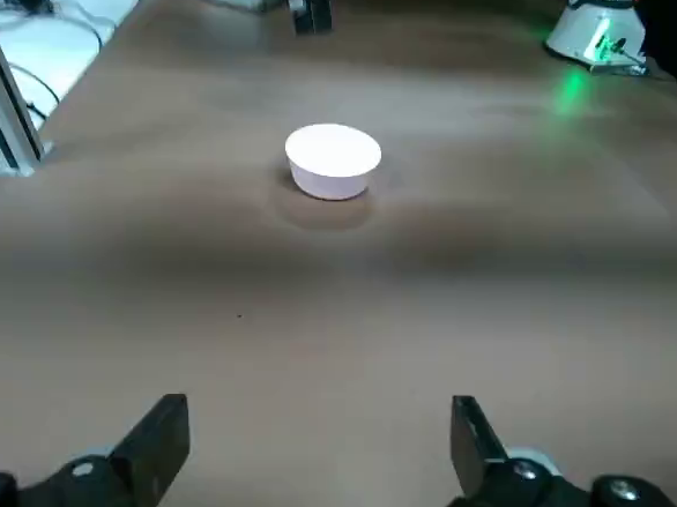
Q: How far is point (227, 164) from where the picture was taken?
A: 23.4 in
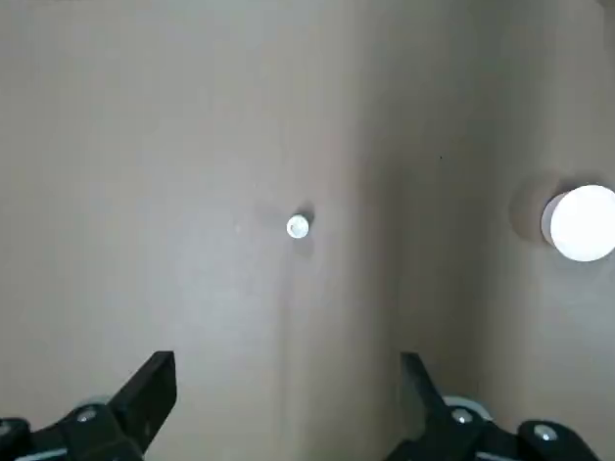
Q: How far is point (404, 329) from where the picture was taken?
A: 25.5 in
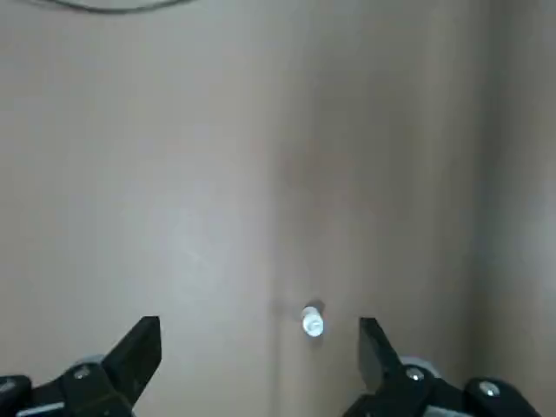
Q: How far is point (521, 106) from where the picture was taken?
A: 23.2 in
